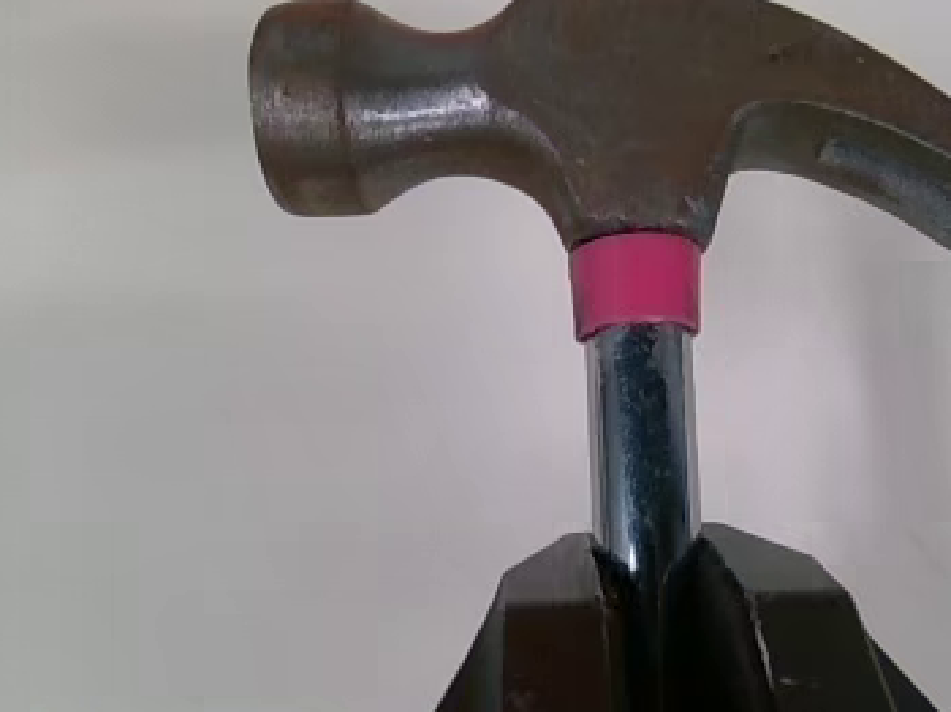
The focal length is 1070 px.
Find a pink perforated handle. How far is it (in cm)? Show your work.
Position in the image: (626, 275)
Edge pixels: (574, 287), (699, 280)
Span in pixels = √((699 − 574)² + (287 − 280)²) = 125 px
Real span ≈ 1.2 cm
Distance = focal length × real span / span in pixels = 1070 × 1.2 / 125 = 10.3 cm
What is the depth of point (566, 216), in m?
0.101
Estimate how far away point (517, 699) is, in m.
0.068
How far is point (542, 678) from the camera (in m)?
0.069
